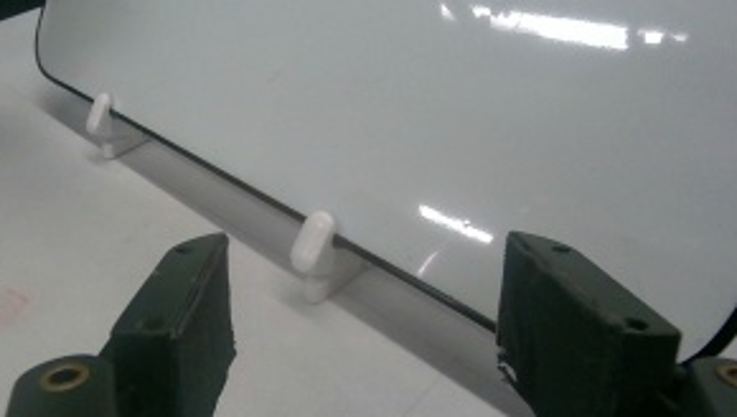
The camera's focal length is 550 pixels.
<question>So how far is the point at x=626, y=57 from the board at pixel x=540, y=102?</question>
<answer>2.4 cm</answer>
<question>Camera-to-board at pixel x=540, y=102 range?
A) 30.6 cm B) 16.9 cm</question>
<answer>B</answer>
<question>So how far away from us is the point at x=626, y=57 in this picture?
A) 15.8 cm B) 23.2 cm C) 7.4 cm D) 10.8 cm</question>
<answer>A</answer>
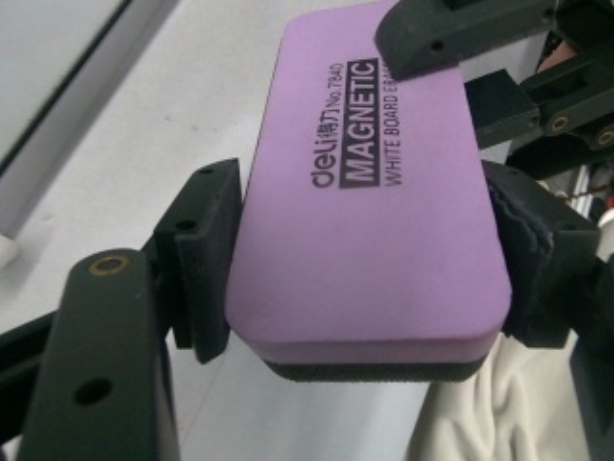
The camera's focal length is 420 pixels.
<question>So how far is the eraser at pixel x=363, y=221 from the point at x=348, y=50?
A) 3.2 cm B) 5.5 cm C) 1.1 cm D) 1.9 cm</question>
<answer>B</answer>
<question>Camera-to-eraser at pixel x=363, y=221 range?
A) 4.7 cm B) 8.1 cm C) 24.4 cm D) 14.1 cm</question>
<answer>B</answer>
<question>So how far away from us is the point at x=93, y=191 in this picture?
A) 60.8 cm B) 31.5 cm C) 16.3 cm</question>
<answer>C</answer>
